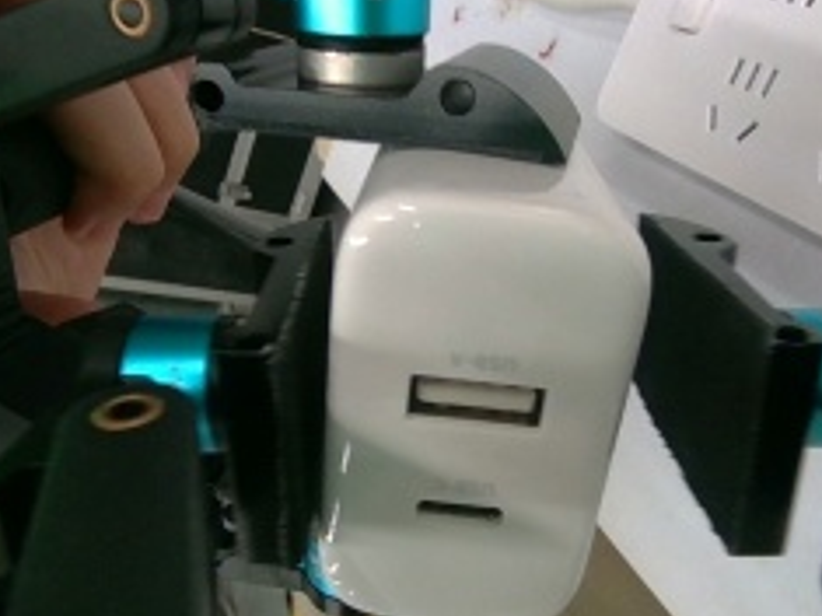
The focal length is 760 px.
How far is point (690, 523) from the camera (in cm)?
24.6
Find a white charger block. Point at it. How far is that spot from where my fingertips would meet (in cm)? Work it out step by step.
Where the fingertips would meet: at (471, 323), depth ≈ 11.2 cm
White charger block: at (491, 267), depth ≈ 5.5 cm
Forward = object depth − fingertip depth = 5.5 − 11.2 = -5.7 cm
Right of the fingertips ≈ -0.3 cm
Down from the fingertips ≈ -0.7 cm
Straight-line distance = √(forward² + right² + down²) = √((-5.7)² + (-0.3)² + (-0.7)²) = 5.8 cm
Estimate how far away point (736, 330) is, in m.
0.100
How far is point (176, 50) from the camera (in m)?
0.073
